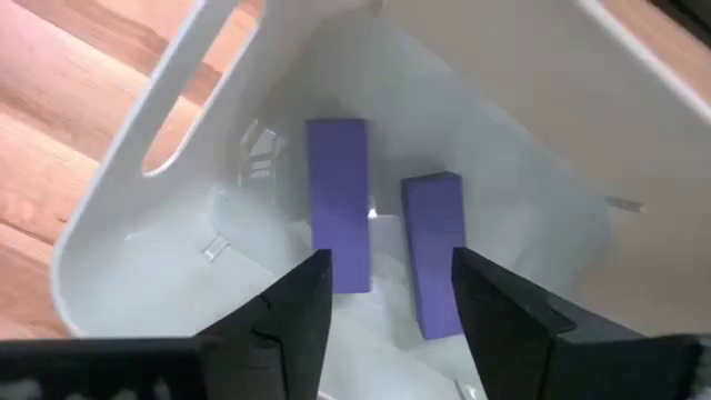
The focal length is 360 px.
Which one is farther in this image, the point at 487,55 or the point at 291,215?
the point at 291,215

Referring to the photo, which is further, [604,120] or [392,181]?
[392,181]

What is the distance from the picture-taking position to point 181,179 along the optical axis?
129 mm

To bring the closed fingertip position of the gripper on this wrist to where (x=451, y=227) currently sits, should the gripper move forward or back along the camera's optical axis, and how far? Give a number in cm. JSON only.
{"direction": "forward", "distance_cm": 5.5}

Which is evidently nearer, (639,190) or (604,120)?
(604,120)

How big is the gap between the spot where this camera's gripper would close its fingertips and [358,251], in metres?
0.051

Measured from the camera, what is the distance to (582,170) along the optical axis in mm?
175

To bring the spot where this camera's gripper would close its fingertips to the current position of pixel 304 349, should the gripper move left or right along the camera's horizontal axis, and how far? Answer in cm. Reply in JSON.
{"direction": "left", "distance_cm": 2.2}

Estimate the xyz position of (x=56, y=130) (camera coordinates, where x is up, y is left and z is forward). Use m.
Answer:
(0.031, 0.135, 0.156)

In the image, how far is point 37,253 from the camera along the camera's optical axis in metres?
0.166

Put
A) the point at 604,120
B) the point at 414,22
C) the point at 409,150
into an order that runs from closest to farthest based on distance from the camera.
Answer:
the point at 604,120 → the point at 414,22 → the point at 409,150

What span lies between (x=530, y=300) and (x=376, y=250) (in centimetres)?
11.3

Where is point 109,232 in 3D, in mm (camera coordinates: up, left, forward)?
(-9, 70, 98)

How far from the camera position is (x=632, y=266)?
181mm

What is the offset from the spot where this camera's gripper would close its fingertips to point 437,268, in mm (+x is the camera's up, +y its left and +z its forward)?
(-12, -24, 57)

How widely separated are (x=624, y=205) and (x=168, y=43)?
22.7 centimetres

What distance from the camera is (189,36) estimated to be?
79 millimetres

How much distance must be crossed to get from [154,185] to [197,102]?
6.3cm

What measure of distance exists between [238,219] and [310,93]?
6.8 cm

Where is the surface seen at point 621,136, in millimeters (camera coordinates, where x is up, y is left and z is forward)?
(23, -91, 126)

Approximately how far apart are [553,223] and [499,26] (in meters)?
0.113

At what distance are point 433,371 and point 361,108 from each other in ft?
0.479

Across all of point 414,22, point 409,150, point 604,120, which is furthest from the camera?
point 409,150

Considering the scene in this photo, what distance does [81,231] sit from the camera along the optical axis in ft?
0.285

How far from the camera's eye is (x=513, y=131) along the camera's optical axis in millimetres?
173

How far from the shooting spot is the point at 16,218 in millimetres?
162

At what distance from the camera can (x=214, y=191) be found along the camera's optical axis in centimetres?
16.7
